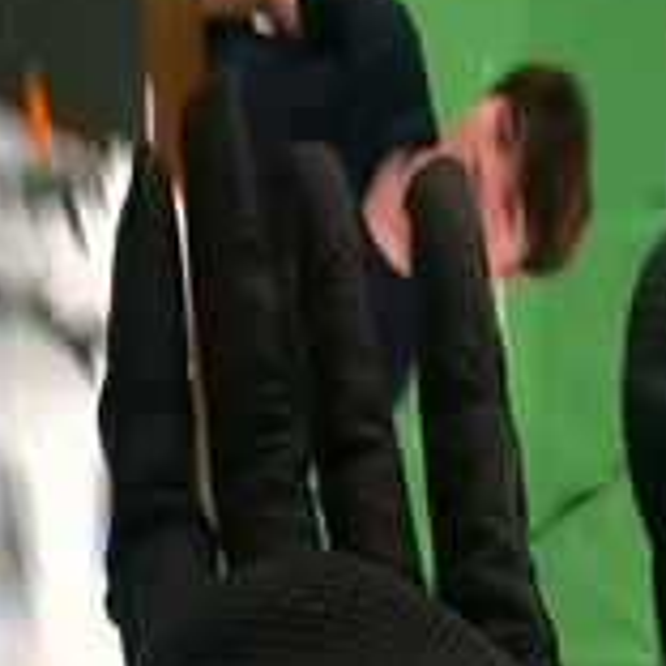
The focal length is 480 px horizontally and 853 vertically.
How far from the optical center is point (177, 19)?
421 mm

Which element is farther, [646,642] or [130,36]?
[646,642]

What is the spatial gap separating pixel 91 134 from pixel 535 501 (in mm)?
1409

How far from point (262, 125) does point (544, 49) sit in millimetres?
1088

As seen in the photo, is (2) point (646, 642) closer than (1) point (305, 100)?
No

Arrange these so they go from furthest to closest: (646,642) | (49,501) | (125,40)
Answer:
(646,642), (125,40), (49,501)

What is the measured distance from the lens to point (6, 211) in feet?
0.727

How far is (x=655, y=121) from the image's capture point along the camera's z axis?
58.81 inches

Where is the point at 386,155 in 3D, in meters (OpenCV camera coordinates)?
(0.087, -0.163, 0.793)

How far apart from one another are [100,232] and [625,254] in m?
1.576

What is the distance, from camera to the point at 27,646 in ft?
0.766

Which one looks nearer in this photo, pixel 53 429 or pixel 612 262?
pixel 53 429

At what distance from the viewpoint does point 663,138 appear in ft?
4.897

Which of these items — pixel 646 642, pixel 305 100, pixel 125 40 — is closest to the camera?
pixel 125 40

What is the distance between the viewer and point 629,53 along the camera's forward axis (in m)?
1.500

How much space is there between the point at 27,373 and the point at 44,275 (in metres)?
0.031

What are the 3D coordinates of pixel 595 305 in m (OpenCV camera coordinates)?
(0.798, -0.047, 1.469)

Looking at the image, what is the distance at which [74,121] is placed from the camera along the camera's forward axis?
0.895 ft

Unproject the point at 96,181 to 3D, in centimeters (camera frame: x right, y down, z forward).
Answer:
(-14.6, -5.2, 29.5)

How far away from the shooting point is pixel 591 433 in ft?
4.721

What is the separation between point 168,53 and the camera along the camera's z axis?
40.2 cm

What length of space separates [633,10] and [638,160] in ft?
0.869

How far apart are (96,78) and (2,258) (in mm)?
103
